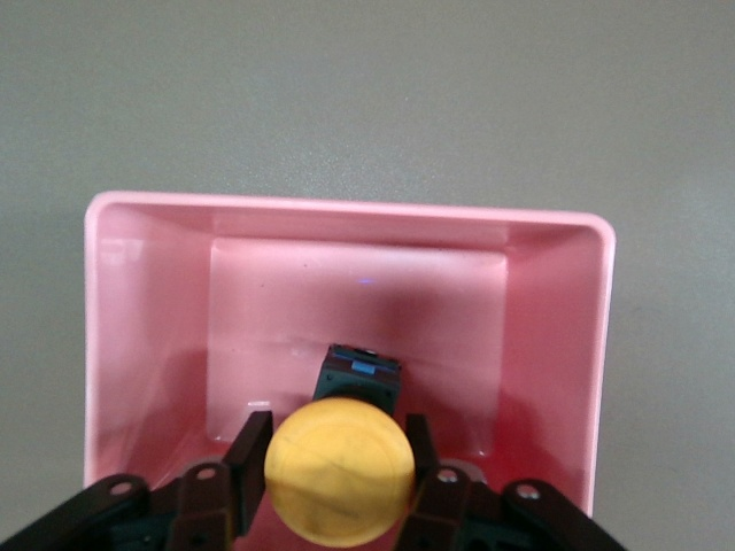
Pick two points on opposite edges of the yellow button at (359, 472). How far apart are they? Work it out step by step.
Physical size ~ 3.9 cm
Edges: (264, 472), (414, 472)
Size in the image = 414 - 264 = 150 px
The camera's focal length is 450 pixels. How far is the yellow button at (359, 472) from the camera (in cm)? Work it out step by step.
Depth = focal length * physical size / size in the image = 450 * 3.9 / 150 = 11.7 cm
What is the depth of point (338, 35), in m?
0.186
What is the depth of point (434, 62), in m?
0.185
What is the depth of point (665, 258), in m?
0.188
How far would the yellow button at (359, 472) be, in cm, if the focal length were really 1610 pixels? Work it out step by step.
Depth = focal length * physical size / size in the image = 1610 * 3.9 / 150 = 41.9 cm
